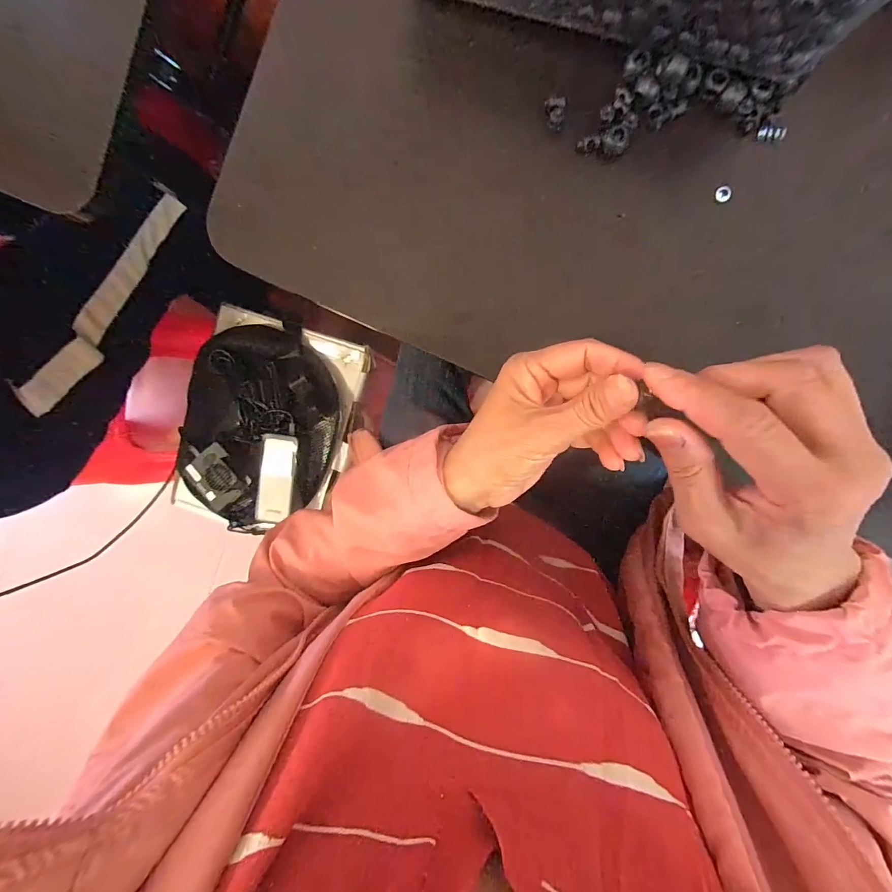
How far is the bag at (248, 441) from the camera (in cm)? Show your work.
Edge pixels: (259, 324), (259, 534)
Physical size: about 30.5 cm
Size in the image = 534 - 324 = 210 px
Focal length: about 400 px
Distance from the camera = focal length * physical size / size in the image = 400 * 30.5 / 210 = 58.1 cm
